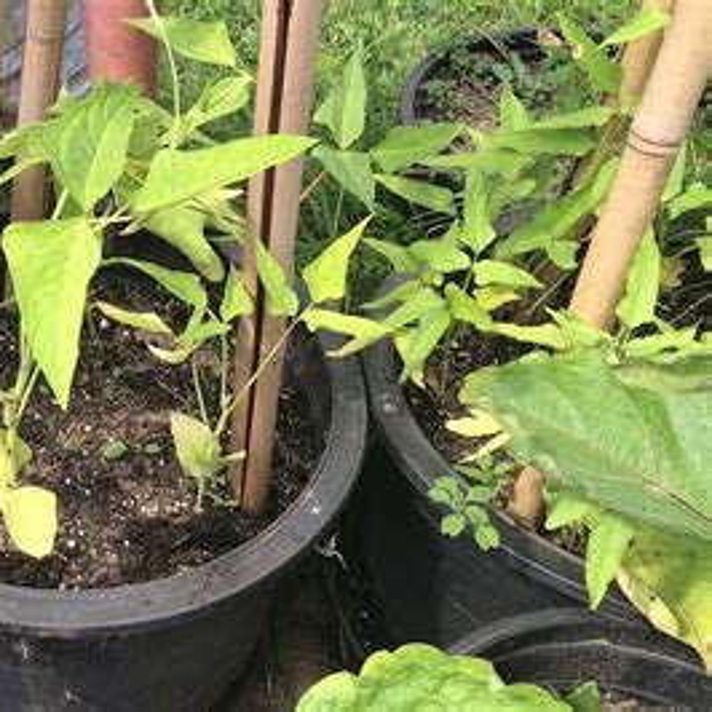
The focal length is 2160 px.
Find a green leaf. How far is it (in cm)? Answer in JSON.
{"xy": [52, 293], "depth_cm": 133.3}
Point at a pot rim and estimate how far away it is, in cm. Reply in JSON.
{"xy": [49, 600], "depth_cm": 156.9}
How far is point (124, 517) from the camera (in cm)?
169.8
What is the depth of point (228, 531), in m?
1.681
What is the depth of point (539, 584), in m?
1.647
